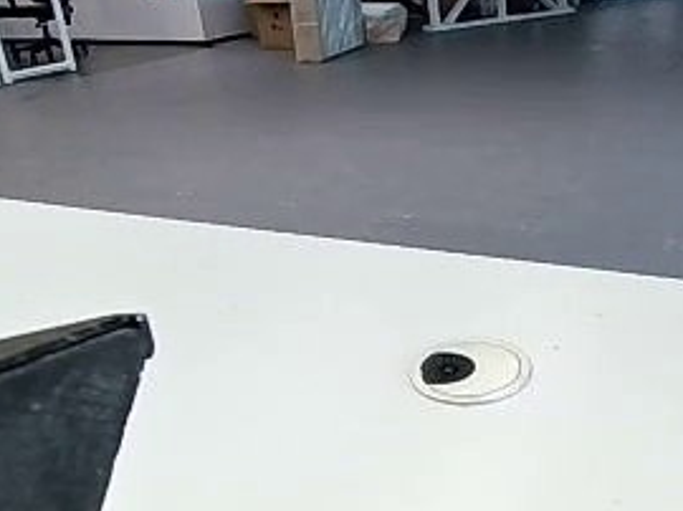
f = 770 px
In the depth comparison of point x=92, y=436 and point x=314, y=421, the closer one is point x=92, y=436.
Point x=628, y=352 appears at a camera distance of 36 cm.
Point x=674, y=289 is at a depth of 41 cm.
From the viewpoint of this photo, point x=504, y=416 is 33 cm away.
The vector from point x=674, y=289 to point x=464, y=408 has a length of 16 cm.
The estimated depth of point x=484, y=423 from the camera is 32 cm.
The distance between the lens and point x=464, y=408 is 34 cm.
